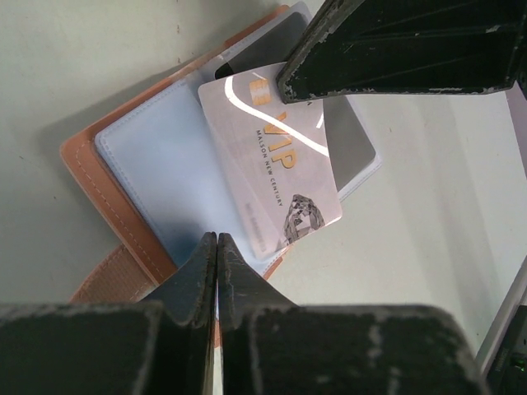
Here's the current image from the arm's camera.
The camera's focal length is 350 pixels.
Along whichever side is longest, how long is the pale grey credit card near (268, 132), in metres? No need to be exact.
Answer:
0.08 metres
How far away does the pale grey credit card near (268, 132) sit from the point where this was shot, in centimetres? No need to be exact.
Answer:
16 centimetres
